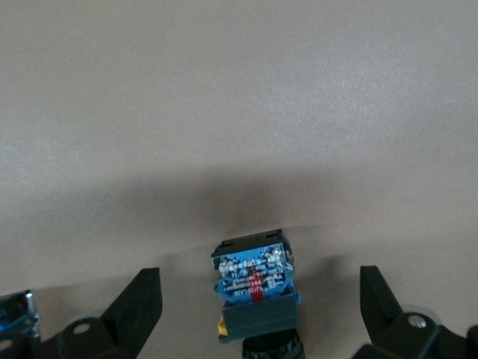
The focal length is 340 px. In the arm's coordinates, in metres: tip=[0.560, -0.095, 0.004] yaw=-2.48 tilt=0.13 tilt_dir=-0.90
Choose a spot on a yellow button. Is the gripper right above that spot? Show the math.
Yellow button: pixel (223, 326)
Going straight down, the gripper lands at: (260, 273)
Error right in the picture ≈ -0.018 m
Error up in the picture ≈ -0.023 m
Picture right, in the arm's axes = (cos(yaw), sin(yaw)) = (cos(-2.48), sin(-2.48)) = (-0.789, -0.614)
Picture up, in the arm's axes = (-sin(yaw), cos(yaw)) = (0.614, -0.789)
Move = error right × picture right + error up × picture up = -0.018 × (-0.789, -0.614) + (-0.023) × (0.614, -0.789) = (0.000, 0.029) m
New position = tip + move = (0.560, -0.095) + (0.000, 0.029) = (0.560, -0.066) m
Distance to move = √(0.000² + 0.029²) = 0.029 m
Lined up (within 0.02 m)? 0.029 ≥ 0.02, so no
